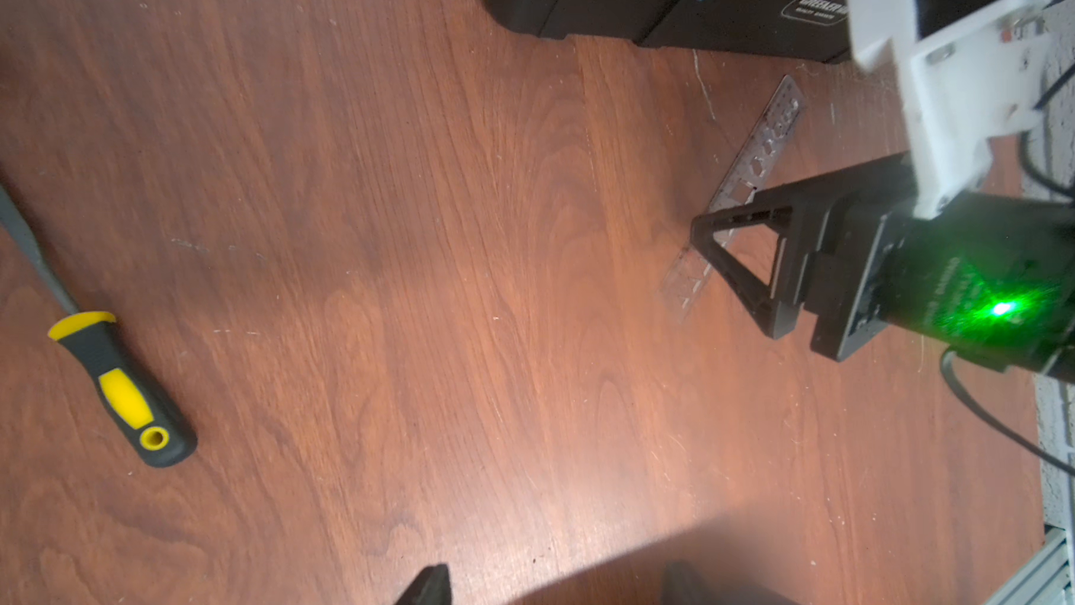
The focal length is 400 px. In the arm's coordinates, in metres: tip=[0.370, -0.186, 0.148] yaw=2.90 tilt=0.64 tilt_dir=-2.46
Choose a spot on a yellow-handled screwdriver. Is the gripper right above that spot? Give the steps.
Yellow-handled screwdriver: at (123, 385)
Going straight down, the gripper lands at: (463, 450)
Gap right in the picture: about -0.132 m
Gap up in the picture: about 0.039 m
Picture right, in the arm's axes = (cos(yaw), sin(yaw)) = (cos(2.90), sin(2.90)) = (-0.971, 0.239)
Picture up, in the arm's axes = (-sin(yaw), cos(yaw)) = (-0.239, -0.971)
Move = gap right * picture right + gap up * picture up = -0.132 * (-0.971, 0.239) + 0.039 * (-0.239, -0.971) = (0.119, -0.069) m
Target = tip + move = (0.370, -0.186) + (0.119, -0.069) = (0.489, -0.255) m
Length of the move = sqrt(0.119^2 + (-0.069)^2) = 0.138 m
Lined up (within 0.02 m)? 0.138 >= 0.02, so no
